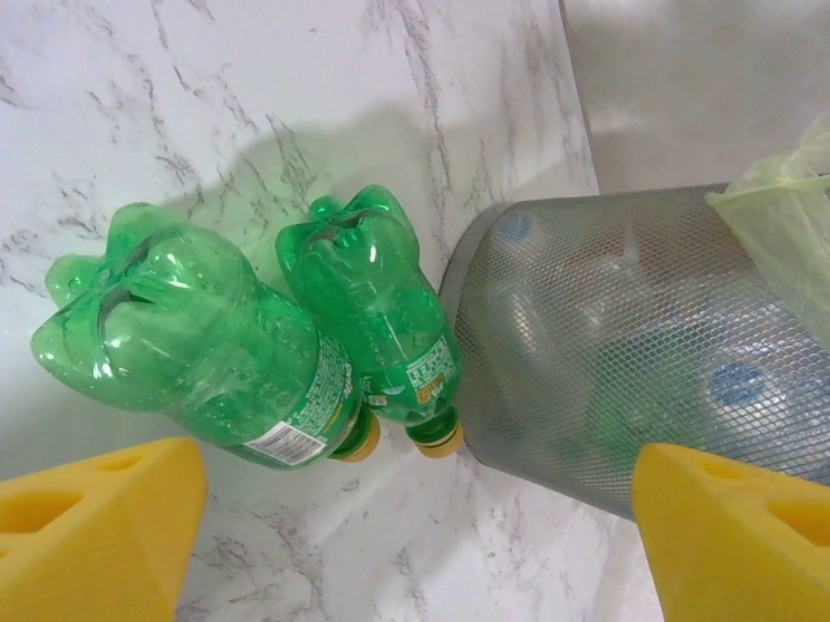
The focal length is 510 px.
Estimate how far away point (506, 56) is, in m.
0.384
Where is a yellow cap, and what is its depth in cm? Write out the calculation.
Location: (450, 443)
Edges: (423, 454), (464, 433)
Apparent size = √((464 - 423)² + (454 - 433)²) = 46 px
Physical size ≈ 2.7 cm
Depth = focal length × physical size / apparent size = 510 × 2.7 / 46 = 29.9 cm
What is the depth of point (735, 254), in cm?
24.3
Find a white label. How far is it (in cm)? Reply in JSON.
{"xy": [287, 443], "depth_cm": 18.6}
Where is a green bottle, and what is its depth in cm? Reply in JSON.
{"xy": [169, 324], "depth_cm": 13.9}
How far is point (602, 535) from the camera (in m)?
0.755
